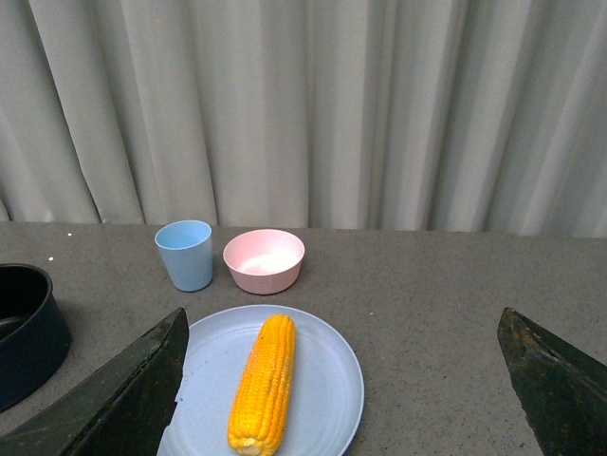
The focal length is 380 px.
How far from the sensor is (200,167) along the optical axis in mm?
657

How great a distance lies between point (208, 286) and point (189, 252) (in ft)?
0.261

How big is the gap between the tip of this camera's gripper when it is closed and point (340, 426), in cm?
30.2

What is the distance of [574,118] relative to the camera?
1.885 feet

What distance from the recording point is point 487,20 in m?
0.544

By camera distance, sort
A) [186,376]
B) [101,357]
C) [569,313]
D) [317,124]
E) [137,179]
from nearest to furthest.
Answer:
[186,376]
[101,357]
[569,313]
[317,124]
[137,179]

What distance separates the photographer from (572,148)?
0.608 meters

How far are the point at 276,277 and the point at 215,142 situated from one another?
0.903 feet

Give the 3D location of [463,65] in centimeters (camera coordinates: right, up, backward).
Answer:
(25.2, 26.5, -59.2)

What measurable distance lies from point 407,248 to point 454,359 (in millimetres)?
245

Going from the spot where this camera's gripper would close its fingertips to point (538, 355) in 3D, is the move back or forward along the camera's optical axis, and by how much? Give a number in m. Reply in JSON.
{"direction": "back", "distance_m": 0.017}

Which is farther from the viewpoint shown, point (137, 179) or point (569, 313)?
point (137, 179)

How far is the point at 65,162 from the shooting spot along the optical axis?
662mm

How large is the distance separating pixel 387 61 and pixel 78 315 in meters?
0.588

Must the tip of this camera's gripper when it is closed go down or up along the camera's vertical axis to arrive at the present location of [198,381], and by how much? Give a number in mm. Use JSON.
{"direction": "down", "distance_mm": 139}

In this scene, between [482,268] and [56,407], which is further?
[482,268]

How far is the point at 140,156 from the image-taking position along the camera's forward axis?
66.6cm

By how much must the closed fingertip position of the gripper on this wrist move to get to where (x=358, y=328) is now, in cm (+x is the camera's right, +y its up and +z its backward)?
(6.1, -10.0, -38.4)

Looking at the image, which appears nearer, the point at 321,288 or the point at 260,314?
the point at 260,314

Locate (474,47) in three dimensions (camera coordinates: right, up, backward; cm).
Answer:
(26.1, 28.3, -57.2)

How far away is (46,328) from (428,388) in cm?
42.1

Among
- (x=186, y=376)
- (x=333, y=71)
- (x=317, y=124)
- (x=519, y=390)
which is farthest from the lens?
(x=317, y=124)

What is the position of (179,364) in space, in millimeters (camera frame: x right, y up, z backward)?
(-31, -33, -93)

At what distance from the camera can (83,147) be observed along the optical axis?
2.036ft

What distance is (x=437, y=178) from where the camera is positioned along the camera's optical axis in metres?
0.691

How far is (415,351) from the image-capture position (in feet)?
1.477

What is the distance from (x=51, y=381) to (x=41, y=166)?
1.355 ft
